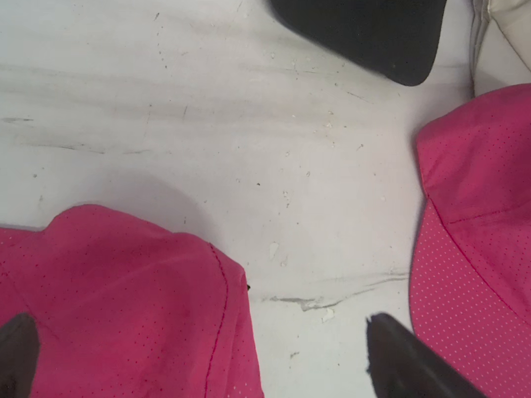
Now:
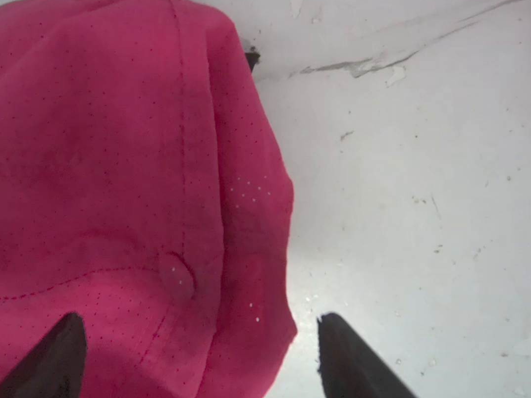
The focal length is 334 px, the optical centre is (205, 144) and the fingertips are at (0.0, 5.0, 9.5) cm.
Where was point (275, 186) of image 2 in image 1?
out of view
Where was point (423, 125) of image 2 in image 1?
[343, 357]
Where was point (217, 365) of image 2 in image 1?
out of view
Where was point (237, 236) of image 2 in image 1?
out of view
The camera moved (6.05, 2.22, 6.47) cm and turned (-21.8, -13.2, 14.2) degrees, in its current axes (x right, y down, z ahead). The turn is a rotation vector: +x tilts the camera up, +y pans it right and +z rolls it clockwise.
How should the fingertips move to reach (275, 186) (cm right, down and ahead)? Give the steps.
In image 1: out of view, so can't triangulate
Estimated depth ≈ 11.7 cm
Right of the camera = (x - centre x) · depth / focal length = (275 - 205) · 11.7 / 334 = 2.5 cm
Down from the camera = (y - centre y) · depth / focal length = (186 - 144) · 11.7 / 334 = 1.5 cm
Offset = (right, down, depth) - fingertips = (2.5, 1.5, 11.7) - (0.0, 5.0, 9.5) = (2.5, -3.5, 2.2) cm
Between the fingers? no
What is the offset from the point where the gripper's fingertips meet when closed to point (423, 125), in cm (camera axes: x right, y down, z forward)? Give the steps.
In image 1: (343, 357)
Lens distortion: small, but non-square pixels can throw off triangulation
Estimated depth ≈ 15.6 cm
Right of the camera = (x - centre x) · depth / focal length = (423 - 205) · 15.6 / 334 = 10.2 cm
Down from the camera = (y - centre y) · depth / focal length = (125 - 144) · 15.6 / 334 = -0.9 cm
Offset = (right, down, depth) - fingertips = (10.2, -0.9, 15.6) - (0.0, 5.0, 9.5) = (10.2, -5.9, 6.1) cm
Between the fingers? no
